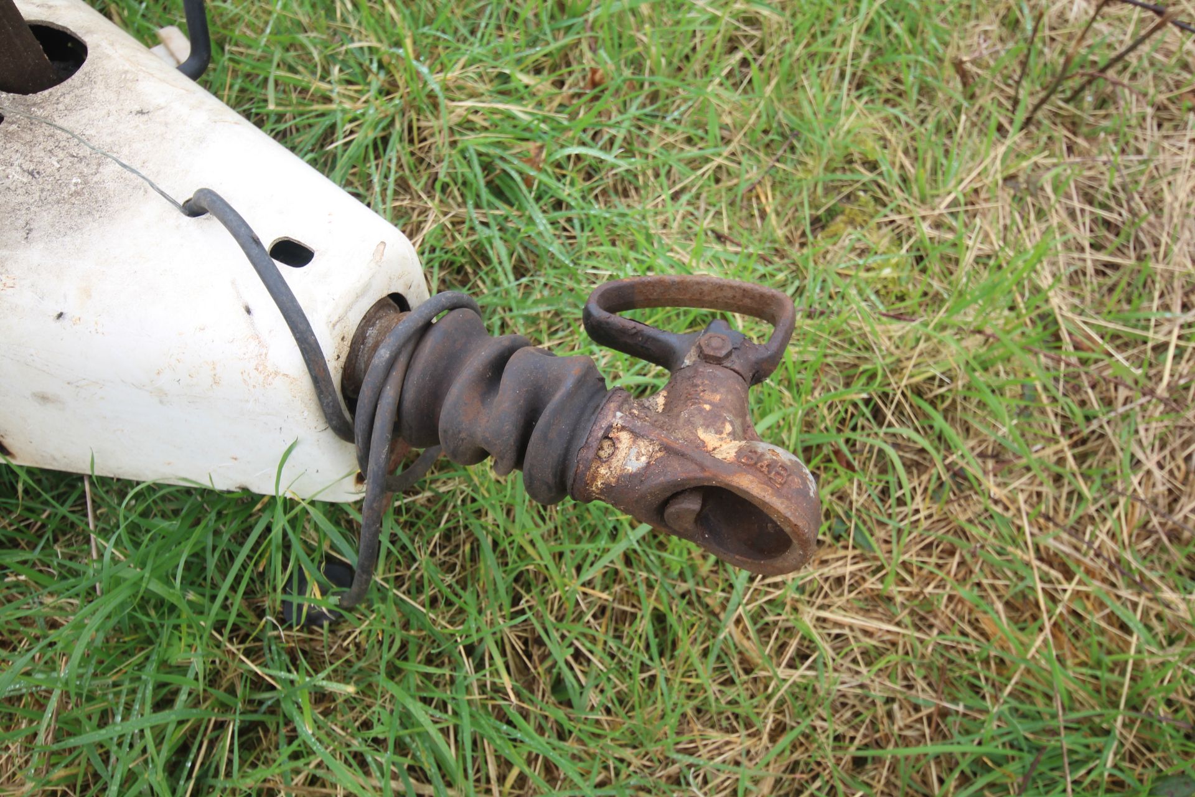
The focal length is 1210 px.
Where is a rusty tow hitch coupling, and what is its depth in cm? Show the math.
Pixel: (588, 419)
Endpoints: (344, 383), (806, 470)
Apparent span = √((806 - 344)² + (470 - 383)²) = 470 px
Physical span ≈ 30.6 cm
Distance = focal length × physical span / apparent span = 1210 × 30.6 / 470 = 78.8 cm
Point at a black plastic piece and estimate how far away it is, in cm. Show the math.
Pixel: (311, 611)
Endpoints: (289, 625), (345, 561)
Apparent span = √((345 - 289)² + (625 - 561)²) = 85 px
Physical span ≈ 7.1 cm
Distance = focal length × physical span / apparent span = 1210 × 7.1 / 85 = 101.1 cm
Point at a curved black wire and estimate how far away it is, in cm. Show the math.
Pixel: (372, 388)
Endpoints: (214, 192), (372, 578)
Apparent span = √((372 - 214)² + (578 - 192)²) = 417 px
Physical span ≈ 28.2 cm
Distance = focal length × physical span / apparent span = 1210 × 28.2 / 417 = 81.8 cm
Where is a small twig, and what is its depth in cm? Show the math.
Pixel: (92, 531)
Endpoints: (85, 476), (99, 596)
Apparent span = √((99 - 85)² + (596 - 476)²) = 121 px
Physical span ≈ 10.1 cm
Distance = focal length × physical span / apparent span = 1210 × 10.1 / 121 = 101.0 cm
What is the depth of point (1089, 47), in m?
1.394
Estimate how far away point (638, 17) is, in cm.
128.8
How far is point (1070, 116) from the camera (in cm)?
136.9
